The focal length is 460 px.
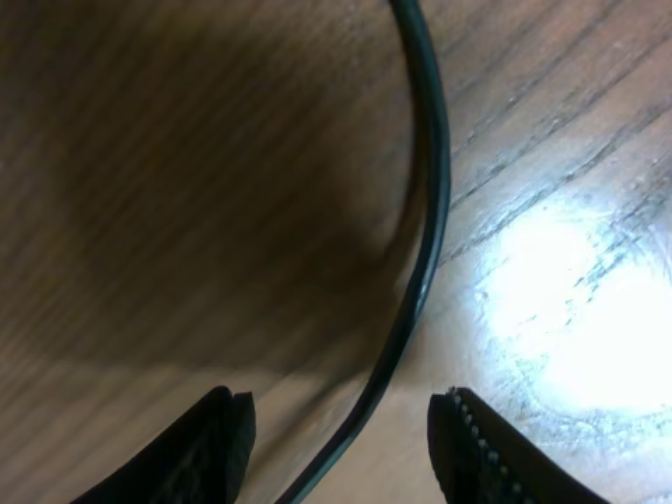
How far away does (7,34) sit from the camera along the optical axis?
0.10 metres

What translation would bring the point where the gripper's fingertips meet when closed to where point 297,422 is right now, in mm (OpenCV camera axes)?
(-10, 11, 24)

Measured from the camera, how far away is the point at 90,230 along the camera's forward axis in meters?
0.11

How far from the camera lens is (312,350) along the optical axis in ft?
0.37

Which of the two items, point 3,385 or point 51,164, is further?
point 3,385

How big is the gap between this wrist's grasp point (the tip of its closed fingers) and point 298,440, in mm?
32

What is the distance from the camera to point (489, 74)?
8.9cm

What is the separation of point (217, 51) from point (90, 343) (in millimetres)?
79

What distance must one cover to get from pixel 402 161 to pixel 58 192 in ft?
0.26

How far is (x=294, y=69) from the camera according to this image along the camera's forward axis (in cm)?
9.2

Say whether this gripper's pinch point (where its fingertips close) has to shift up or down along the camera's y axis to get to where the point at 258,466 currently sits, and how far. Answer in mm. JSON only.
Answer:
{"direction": "down", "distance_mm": 25}

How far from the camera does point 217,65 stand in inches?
3.65

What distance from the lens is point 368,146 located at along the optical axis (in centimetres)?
9.5

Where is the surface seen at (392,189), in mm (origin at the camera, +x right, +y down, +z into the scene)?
(12, -13, 98)

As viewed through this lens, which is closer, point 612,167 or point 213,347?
point 612,167

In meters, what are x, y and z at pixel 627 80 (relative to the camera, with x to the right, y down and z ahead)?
(0.057, -0.033, 0.087)

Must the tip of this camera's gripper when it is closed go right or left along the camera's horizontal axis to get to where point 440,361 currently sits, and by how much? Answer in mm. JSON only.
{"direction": "right", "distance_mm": 25}

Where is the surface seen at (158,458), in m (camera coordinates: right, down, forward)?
(-0.025, 0.029, 0.064)

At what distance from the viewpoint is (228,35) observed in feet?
0.30

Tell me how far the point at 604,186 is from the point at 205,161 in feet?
0.28

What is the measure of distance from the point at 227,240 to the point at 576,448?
4.01 inches

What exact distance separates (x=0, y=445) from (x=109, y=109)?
0.344 feet

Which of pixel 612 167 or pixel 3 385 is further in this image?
pixel 3 385

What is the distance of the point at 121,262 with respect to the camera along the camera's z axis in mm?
109

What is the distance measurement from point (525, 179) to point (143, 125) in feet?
0.27
